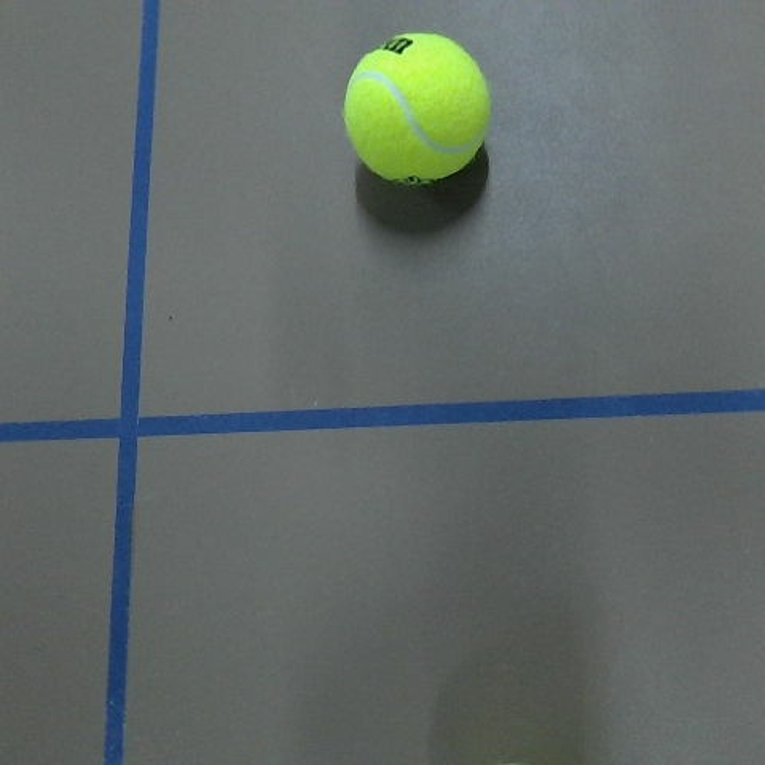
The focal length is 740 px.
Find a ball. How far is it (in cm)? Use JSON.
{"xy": [416, 99], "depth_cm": 32.0}
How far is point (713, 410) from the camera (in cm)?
33.9
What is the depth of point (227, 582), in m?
0.361
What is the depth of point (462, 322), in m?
0.362
